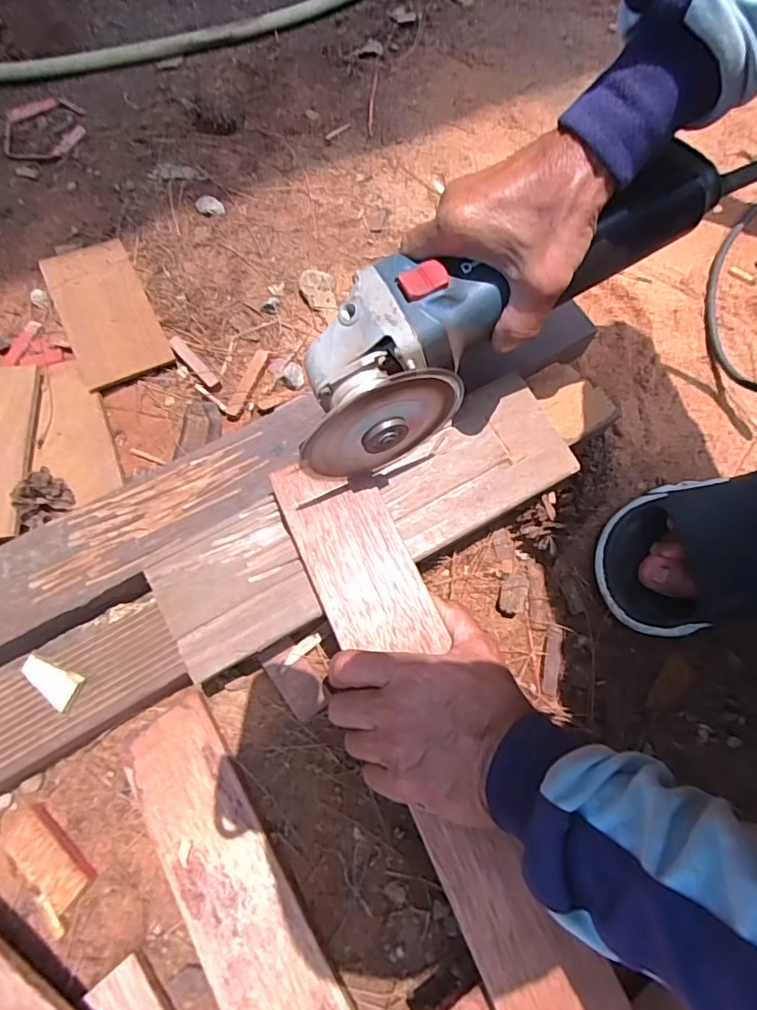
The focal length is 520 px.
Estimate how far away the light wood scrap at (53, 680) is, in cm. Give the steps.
Edges: (23, 663), (75, 697)
True size ≈ 4.1 cm
Apparent size = √((75 - 23)² + (697 - 663)²) = 62 px
Distance = focal length × true size / apparent size = 520 × 4.1 / 62 = 34.4 cm
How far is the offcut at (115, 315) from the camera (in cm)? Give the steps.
Edges: (81, 248), (133, 377)
True size ≈ 12.9 cm
Apparent size = √((133 - 81)² + (377 - 248)²) = 139 px
Distance = focal length × true size / apparent size = 520 × 12.9 / 139 = 48.3 cm
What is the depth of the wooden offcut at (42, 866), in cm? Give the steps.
Edges: (9, 811), (79, 897)
True size ≈ 7.3 cm
Apparent size = √((79 - 9)² + (897 - 811)²) = 111 px
Distance = focal length × true size / apparent size = 520 × 7.3 / 111 = 34.2 cm
